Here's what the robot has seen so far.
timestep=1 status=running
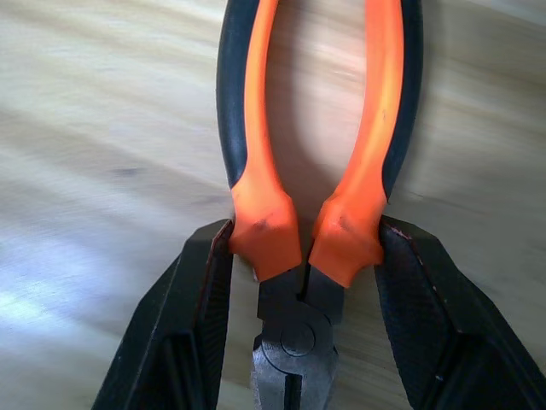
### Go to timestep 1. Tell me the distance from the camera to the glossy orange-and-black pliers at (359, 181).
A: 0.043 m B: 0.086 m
B: 0.086 m

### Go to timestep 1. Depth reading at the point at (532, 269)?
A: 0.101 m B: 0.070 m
A: 0.101 m

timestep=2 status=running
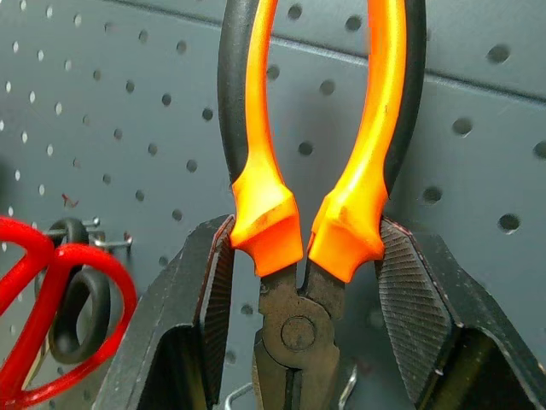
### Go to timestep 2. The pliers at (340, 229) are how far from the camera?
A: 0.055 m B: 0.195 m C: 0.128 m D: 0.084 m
D: 0.084 m

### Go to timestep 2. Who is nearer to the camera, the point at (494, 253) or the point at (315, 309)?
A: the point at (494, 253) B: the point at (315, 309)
B: the point at (315, 309)

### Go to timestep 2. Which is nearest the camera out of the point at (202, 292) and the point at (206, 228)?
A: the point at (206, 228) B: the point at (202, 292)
B: the point at (202, 292)

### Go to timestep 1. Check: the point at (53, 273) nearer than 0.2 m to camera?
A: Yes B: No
A: Yes

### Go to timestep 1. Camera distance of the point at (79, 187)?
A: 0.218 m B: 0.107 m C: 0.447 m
B: 0.107 m

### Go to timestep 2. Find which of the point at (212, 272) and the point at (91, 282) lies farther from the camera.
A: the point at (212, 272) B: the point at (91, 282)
B: the point at (91, 282)

